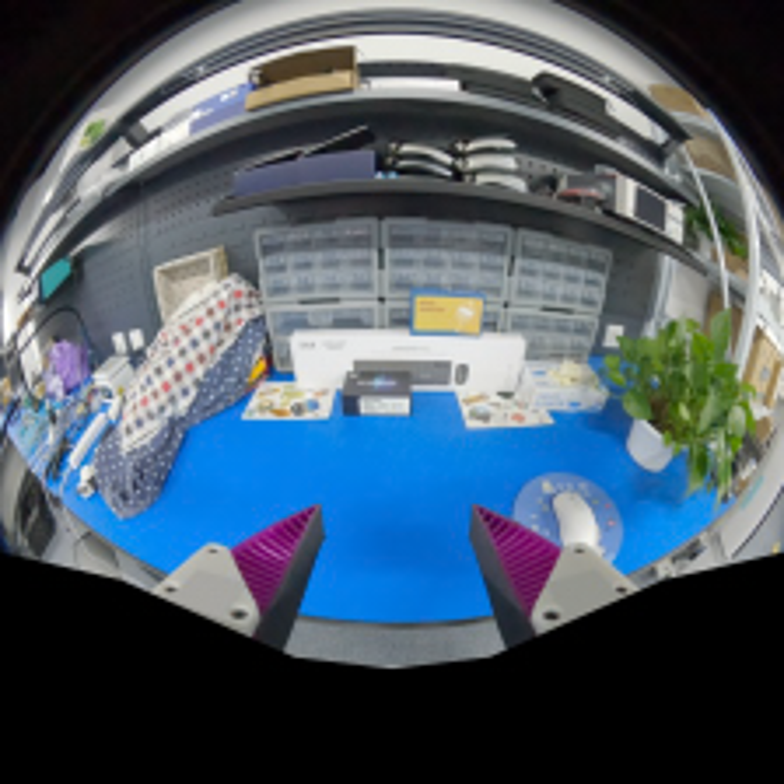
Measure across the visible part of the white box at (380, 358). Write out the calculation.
Real size ≈ 53.3 cm
Edge pixels: (291, 356), (522, 363)
Size in pixels = √((522 - 291)² + (363 - 356)²) = 231 px
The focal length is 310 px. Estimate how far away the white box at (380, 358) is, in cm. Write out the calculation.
Distance from the camera = focal length · real size / size in pixels = 310 · 53.3 / 231 = 71.5 cm
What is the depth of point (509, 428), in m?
0.602
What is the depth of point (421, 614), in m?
0.308
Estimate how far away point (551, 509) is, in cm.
42.6
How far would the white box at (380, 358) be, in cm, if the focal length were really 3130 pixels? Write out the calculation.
Distance from the camera = focal length · real size / size in pixels = 3130 · 53.3 / 231 = 722.2 cm
